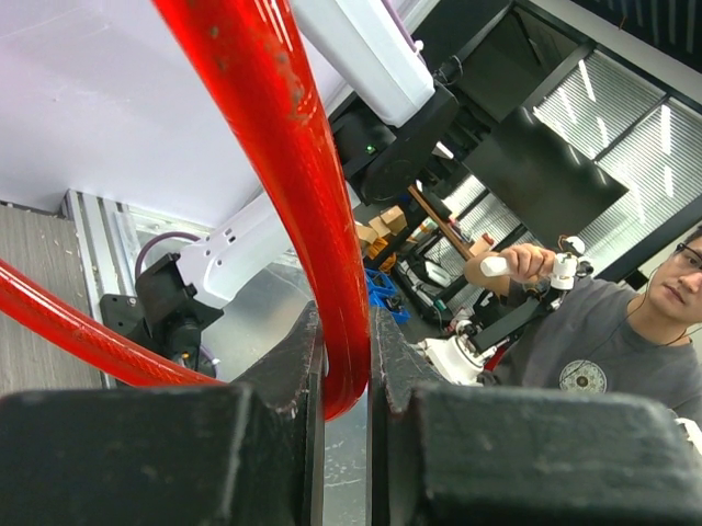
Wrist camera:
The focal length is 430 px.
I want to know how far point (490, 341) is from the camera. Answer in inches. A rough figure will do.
42in.
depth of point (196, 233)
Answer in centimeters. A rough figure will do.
79cm.
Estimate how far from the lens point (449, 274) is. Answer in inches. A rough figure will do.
162in.
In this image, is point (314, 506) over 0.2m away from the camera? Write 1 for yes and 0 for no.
0
